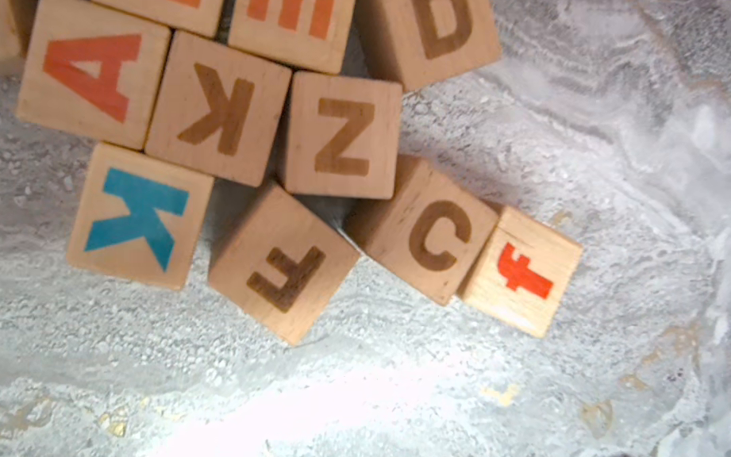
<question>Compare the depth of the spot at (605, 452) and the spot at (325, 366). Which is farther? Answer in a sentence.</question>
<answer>Between the spot at (605, 452) and the spot at (325, 366), the more distant from the lens is the spot at (605, 452).</answer>
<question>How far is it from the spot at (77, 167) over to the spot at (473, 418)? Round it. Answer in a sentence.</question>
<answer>The segment joining the spot at (77, 167) and the spot at (473, 418) has a length of 0.15 meters.</answer>
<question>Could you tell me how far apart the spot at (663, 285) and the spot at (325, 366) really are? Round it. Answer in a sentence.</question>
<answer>Going straight from the spot at (663, 285) to the spot at (325, 366) covers 0.13 meters.</answer>
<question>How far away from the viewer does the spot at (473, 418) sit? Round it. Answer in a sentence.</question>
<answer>The camera is separated from the spot at (473, 418) by 0.20 meters.</answer>
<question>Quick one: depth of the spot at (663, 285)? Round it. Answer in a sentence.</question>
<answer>The depth of the spot at (663, 285) is 0.21 meters.</answer>
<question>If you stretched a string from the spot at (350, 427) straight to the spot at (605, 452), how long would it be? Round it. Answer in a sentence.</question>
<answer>The actual distance between the spot at (350, 427) and the spot at (605, 452) is close to 0.10 meters.</answer>
